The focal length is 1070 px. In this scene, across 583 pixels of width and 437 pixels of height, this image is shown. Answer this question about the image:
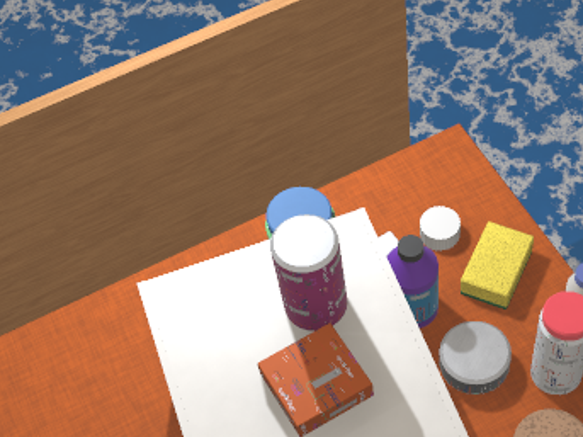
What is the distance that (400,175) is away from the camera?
4.754ft

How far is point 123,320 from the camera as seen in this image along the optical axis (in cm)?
136.8

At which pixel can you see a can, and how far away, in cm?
(475, 357), 124.1 cm

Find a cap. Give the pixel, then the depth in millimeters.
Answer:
(439, 228), 1362 millimeters

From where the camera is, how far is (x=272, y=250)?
1016mm

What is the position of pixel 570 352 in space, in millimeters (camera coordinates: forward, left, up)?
(1145, -305, -146)

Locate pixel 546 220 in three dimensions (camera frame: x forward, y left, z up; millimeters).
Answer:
(2421, -584, -3)

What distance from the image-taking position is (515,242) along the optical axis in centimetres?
132.6

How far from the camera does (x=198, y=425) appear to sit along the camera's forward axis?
41.44 inches

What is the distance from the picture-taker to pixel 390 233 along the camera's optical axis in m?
1.36

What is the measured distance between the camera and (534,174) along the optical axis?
98.36 inches

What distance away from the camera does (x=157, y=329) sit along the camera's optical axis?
112.1 centimetres
